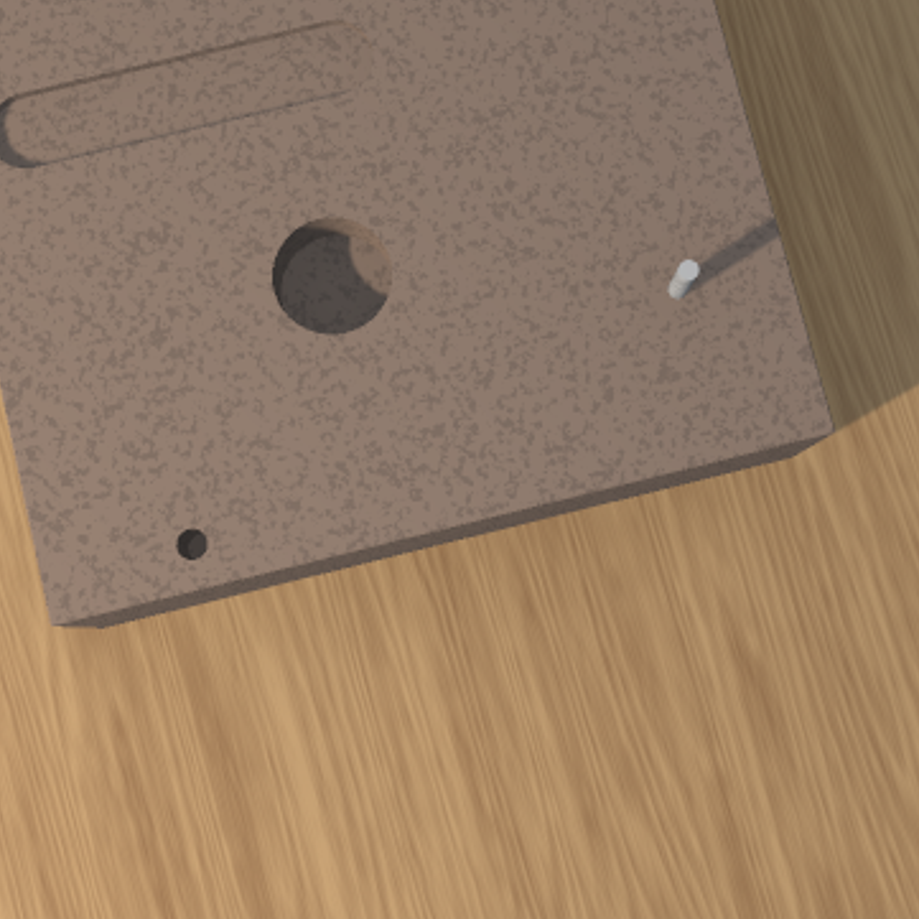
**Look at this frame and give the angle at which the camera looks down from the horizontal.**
82°

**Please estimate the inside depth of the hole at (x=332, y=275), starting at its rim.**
0.017 meters

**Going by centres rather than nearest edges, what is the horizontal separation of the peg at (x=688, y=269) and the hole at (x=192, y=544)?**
0.150 meters

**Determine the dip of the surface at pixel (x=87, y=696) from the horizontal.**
0°

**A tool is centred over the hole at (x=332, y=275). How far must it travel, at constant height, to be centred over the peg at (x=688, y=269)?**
0.095 meters

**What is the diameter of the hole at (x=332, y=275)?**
0.033 meters

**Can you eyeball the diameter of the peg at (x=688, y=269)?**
0.005 meters

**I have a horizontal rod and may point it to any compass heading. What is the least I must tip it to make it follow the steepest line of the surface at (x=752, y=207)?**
0°

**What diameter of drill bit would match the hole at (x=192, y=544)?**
0.009 meters

